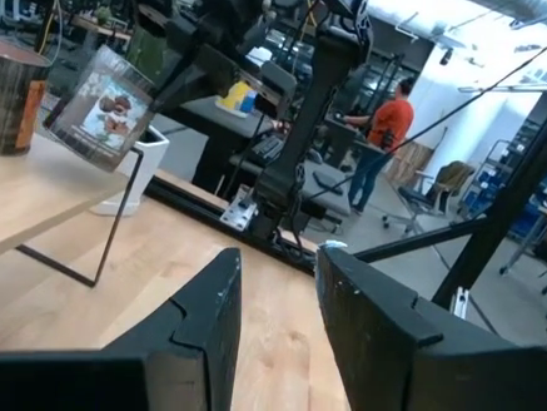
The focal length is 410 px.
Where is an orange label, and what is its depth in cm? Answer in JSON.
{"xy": [36, 92], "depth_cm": 36.4}
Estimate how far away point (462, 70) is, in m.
5.29
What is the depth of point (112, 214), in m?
0.67
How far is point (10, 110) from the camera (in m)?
0.35
